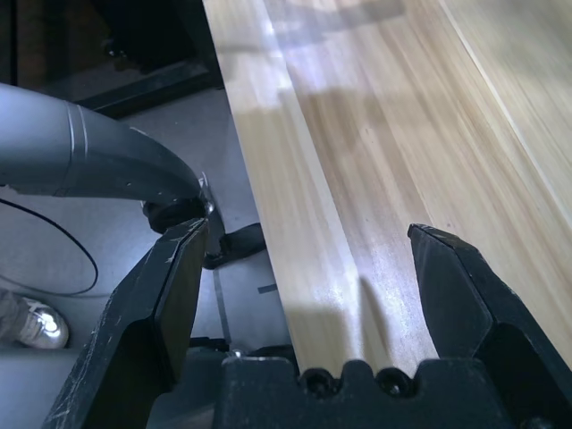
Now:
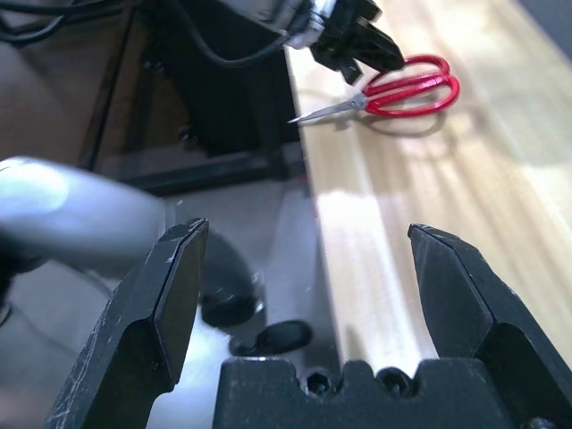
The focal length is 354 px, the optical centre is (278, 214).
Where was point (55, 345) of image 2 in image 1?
[27, 287]
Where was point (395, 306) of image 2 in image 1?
[307, 152]
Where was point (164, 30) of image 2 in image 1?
out of view
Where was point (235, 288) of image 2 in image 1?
[176, 188]
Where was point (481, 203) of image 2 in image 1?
[390, 40]
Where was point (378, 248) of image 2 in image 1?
[288, 100]
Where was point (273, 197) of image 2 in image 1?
[218, 107]
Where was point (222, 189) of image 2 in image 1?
[165, 106]
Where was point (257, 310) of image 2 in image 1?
[208, 211]
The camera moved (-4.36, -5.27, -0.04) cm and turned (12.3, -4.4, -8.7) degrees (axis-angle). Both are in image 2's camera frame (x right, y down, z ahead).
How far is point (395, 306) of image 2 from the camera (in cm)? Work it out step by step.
Same point in image 1: (307, 152)
Lens distortion: small
With the camera's turn undone = (307, 152) rotated by (-12.3, 4.4, 8.7) degrees = (337, 235)
Disparity in y = 235 − 306 = -71 px
Pixels from centre = 235 − 214 = 21 px
Depth = (focal length × move down − pixels from centre × move ahead) ÷ disparity = (354 × (-5.27) − 21 × (-0.04)) ÷ (-71) = (-1865.58 − (-0.84)) ÷ (-71) = -1864.74 ÷ (-71) = 26.3 cm
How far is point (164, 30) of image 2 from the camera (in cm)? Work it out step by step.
Same point in image 1: out of view, so can't triangulate
Depth by eye ≈ 79.9 cm
